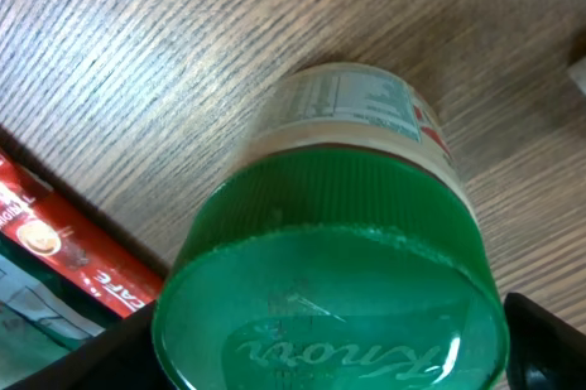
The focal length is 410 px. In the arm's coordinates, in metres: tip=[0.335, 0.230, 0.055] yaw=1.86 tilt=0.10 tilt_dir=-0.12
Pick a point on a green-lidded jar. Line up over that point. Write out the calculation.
Green-lidded jar: pixel (330, 294)
Spot straight below the gripper: (352, 167)
Gap right in the picture ≈ -0.001 m
Gap up in the picture ≈ 0.027 m (measured in the arm's xy plane; from this camera angle, the point appears below the landing spot)
Picture right, in the arm's axes = (cos(yaw), sin(yaw)) = (cos(1.86), sin(1.86)) = (-0.285, 0.958)
Picture up, in the arm's axes = (-sin(yaw), cos(yaw)) = (-0.958, -0.285)
Move = gap right × picture right + gap up × picture up = -0.001 × (-0.285, 0.958) + 0.027 × (-0.958, -0.285) = (-0.026, -0.009) m
Target = tip + move = (0.335, 0.230) + (-0.026, -0.009) = (0.309, 0.221) m
Distance to move = √((-0.026)² + (-0.009)²) = 0.028 m
Lined up before moving (within 0.02 m)? 0.028 ≥ 0.02, so no
